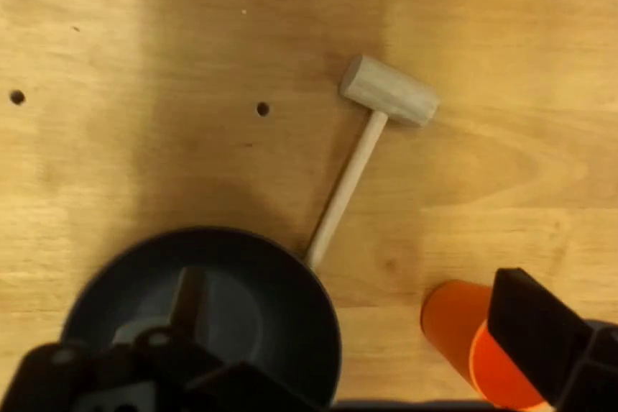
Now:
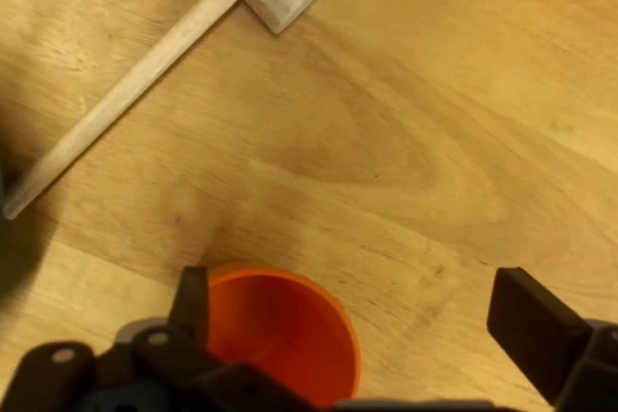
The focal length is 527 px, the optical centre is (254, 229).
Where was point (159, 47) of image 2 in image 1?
[350, 170]
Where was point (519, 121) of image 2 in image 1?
[577, 109]
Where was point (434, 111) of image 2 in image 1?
[521, 127]
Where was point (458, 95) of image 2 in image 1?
[533, 110]
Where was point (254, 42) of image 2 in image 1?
[397, 136]
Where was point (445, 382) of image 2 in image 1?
[582, 291]
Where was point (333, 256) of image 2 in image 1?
[488, 245]
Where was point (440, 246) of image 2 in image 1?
[552, 209]
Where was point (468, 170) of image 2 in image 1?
[554, 154]
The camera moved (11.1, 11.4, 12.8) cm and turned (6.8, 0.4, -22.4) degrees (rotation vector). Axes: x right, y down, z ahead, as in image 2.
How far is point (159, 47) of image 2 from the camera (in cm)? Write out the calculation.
In image 1: (350, 170)
Lens distortion: small
Corrected for the turn = (350, 170) rotated by (-6.8, -0.4, 22.4) degrees = (349, 271)
Parallax in y = 271 - 47 = 224 px
Pixels from centre = 271 - 229 = 42 px
Depth = (focal length * move down - pixels from centre * move ahead) / parallax = (527 * 11.4 - 42 * 12.8) / 224 = (6007.8 - 537.6) / 224 = 5470.2 / 224 = 24.4 cm
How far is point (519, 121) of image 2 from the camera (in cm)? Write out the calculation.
In image 1: (577, 109)
Lens distortion: small
Corrected for the turn = (577, 109) rotated by (-6.8, -0.4, 22.4) degrees = (579, 301)
Parallax in y = 301 - 121 = 180 px
Pixels from centre = 301 - 229 = 72 px
Depth = (focal length * move down - pixels from centre * move ahead) / parallax = (527 * 11.4 - 72 * 12.8) / 180 = (6007.8 - 921.6) / 180 = 5086.2 / 180 = 28.3 cm
